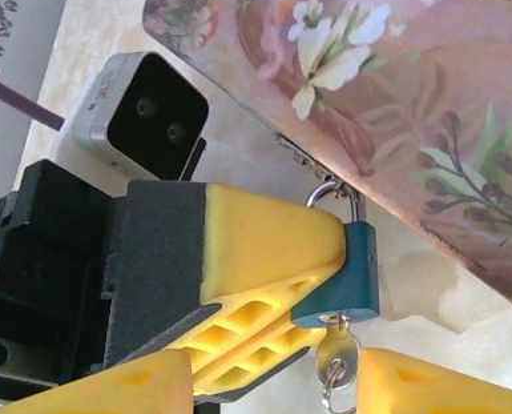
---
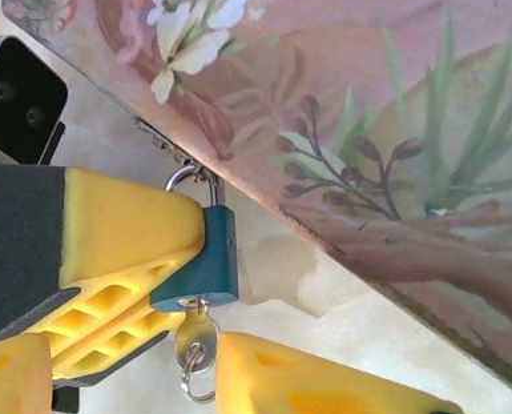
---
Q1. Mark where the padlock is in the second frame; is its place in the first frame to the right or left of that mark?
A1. Right.

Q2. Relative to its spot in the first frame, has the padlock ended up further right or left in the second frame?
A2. Left.

